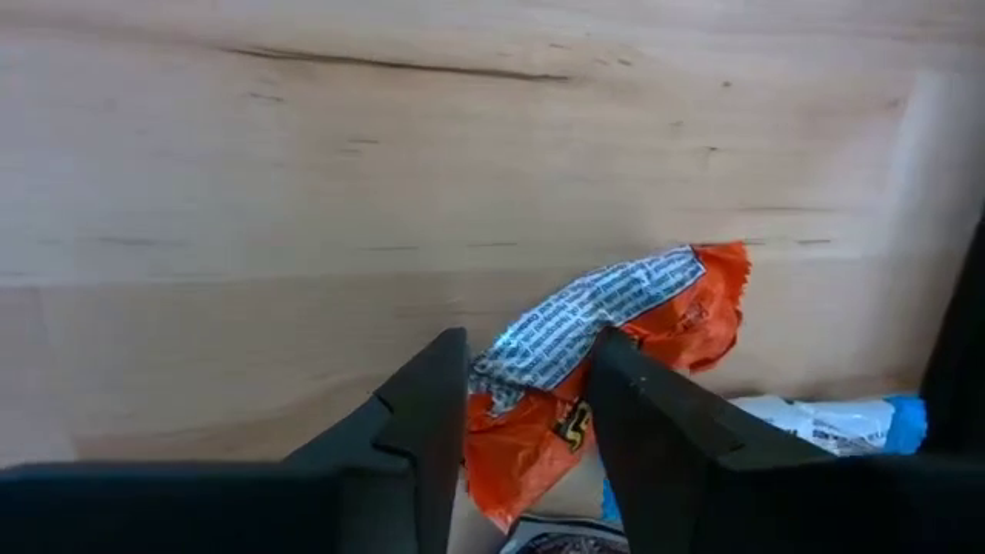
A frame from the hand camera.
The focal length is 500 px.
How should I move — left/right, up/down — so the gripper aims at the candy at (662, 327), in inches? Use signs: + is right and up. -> +1, +0
